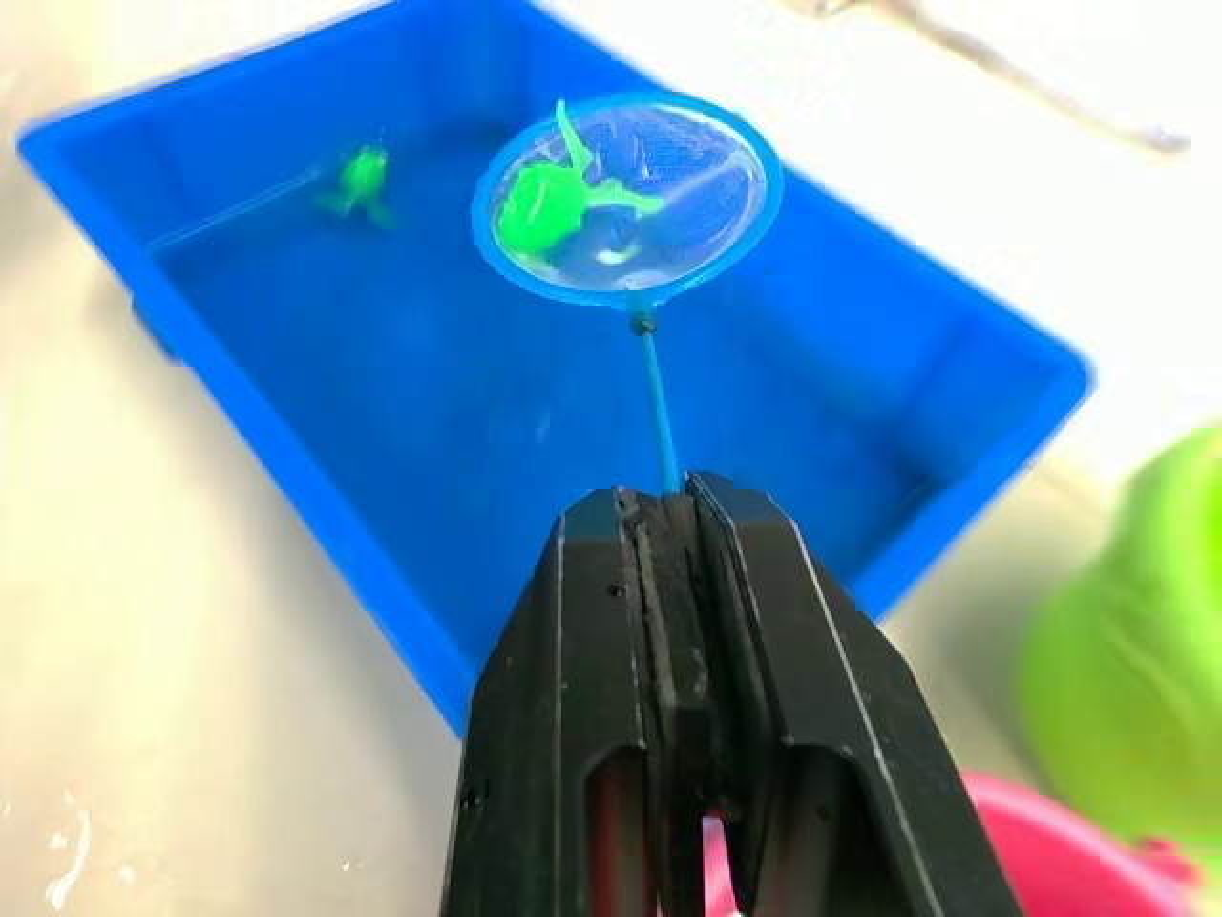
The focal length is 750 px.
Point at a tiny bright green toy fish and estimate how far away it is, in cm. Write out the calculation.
Position in the image: (363, 180)
Endpoints: (357, 208), (375, 147)
Apparent size = √((375 - 357)² + (208 - 147)²) = 64 px
Actual size ≈ 2.9 cm
Depth = focal length · actual size / apparent size = 750 · 2.9 / 64 = 34.0 cm
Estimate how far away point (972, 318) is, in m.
0.227
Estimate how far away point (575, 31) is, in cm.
30.1
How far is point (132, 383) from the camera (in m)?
0.276
